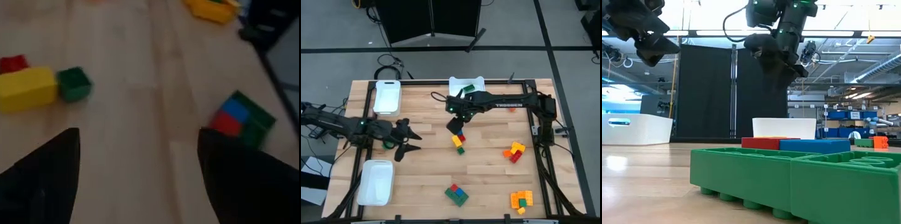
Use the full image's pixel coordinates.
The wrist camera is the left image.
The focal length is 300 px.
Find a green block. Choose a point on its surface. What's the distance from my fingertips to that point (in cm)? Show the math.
Where the fingertips would meet: at (142, 143), depth ≈ 11.0 cm
Green block: at (73, 84), depth ≈ 33.5 cm
Forward = object depth − fingertip depth = 33.5 − 11.0 = 22.5 cm
Right of the fingertips ≈ -5.6 cm
Down from the fingertips ≈ -2.7 cm
Distance = √(forward² + right² + down²) = √(22.5² + (-5.6)² + (-2.7)²) = 23.3 cm
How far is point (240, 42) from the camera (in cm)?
54.1
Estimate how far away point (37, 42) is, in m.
0.40
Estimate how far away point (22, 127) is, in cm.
30.8
